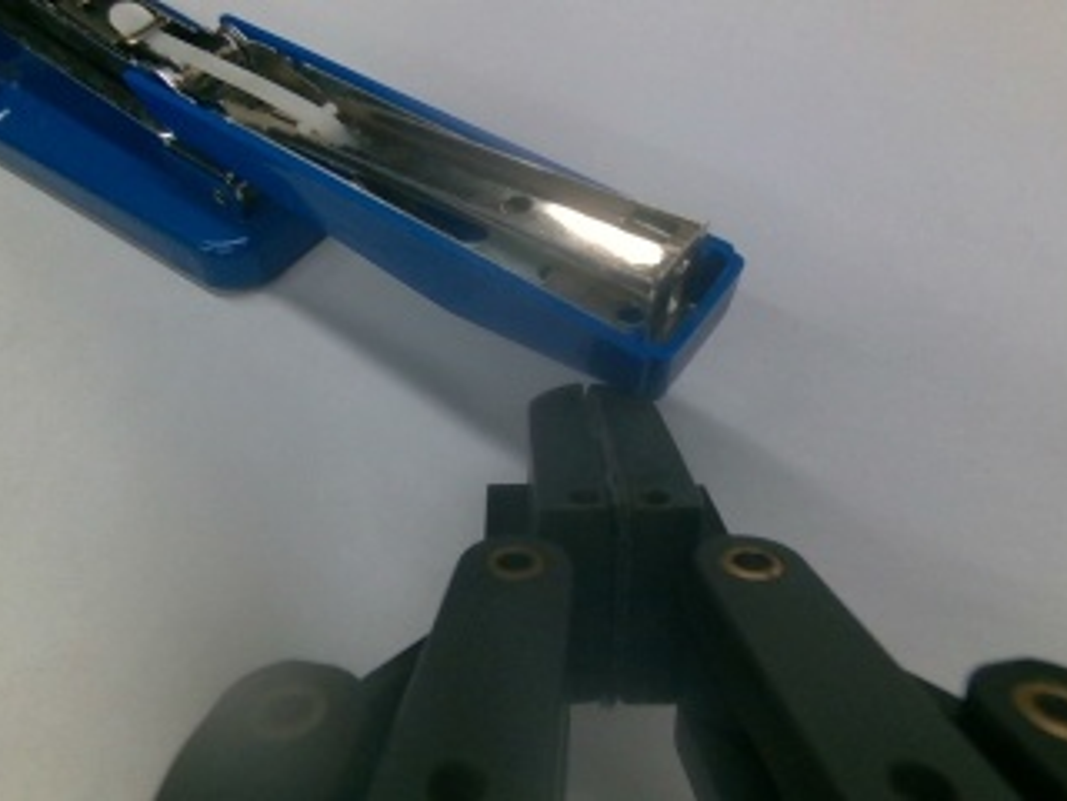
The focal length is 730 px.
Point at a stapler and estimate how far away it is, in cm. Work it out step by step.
Pixel: (211, 138)
Opposite edges: (212, 289), (316, 54)
Span in pixels = √((316 − 212)² + (289 − 54)²) = 257 px
True span ≈ 4.8 cm
Depth = focal length × true span ÷ span in pixels = 730 × 4.8 ÷ 257 = 13.6 cm
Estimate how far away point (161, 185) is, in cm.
14.4
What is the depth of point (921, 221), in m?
0.155
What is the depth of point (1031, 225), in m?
0.155
